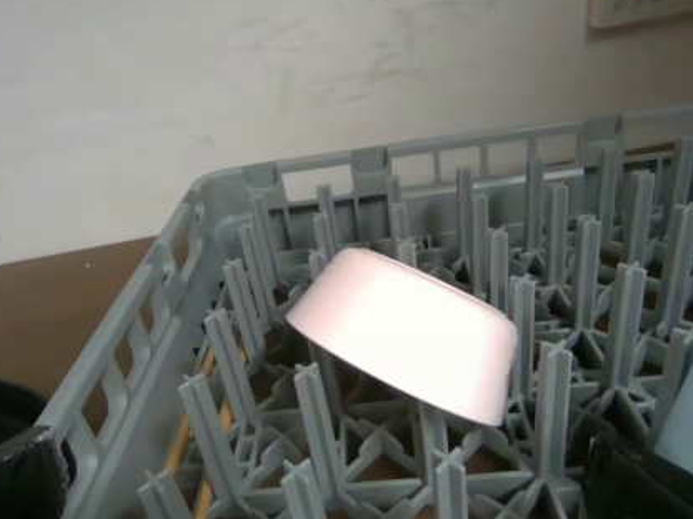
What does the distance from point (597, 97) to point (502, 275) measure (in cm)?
37.2

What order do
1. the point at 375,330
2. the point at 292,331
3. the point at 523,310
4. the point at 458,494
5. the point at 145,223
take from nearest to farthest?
1. the point at 458,494
2. the point at 375,330
3. the point at 523,310
4. the point at 292,331
5. the point at 145,223

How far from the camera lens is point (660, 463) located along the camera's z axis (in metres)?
0.080

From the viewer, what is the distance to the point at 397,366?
231mm

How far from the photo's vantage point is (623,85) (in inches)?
24.19

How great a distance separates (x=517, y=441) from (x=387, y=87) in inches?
15.88

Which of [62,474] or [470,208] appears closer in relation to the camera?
[62,474]

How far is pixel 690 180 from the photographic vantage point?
45.0 centimetres

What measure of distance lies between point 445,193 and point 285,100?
0.698ft

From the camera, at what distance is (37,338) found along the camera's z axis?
472mm

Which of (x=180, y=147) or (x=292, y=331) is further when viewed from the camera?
(x=180, y=147)

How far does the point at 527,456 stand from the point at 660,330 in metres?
0.134

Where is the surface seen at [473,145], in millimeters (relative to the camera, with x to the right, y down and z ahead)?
(108, -97, 466)

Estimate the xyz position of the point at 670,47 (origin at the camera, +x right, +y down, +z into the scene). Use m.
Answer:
(0.350, -0.230, 0.601)

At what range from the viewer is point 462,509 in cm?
20.3

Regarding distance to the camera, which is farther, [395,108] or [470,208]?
[395,108]

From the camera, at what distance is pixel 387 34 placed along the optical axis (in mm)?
558

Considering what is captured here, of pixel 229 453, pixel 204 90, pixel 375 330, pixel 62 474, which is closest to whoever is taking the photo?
pixel 62 474

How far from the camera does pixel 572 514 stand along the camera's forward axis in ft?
0.841

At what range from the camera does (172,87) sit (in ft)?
1.817

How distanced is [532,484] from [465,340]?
86mm

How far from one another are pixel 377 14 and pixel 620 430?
43.9 centimetres

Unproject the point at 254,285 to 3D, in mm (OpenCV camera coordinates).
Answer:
(-70, 19, 407)
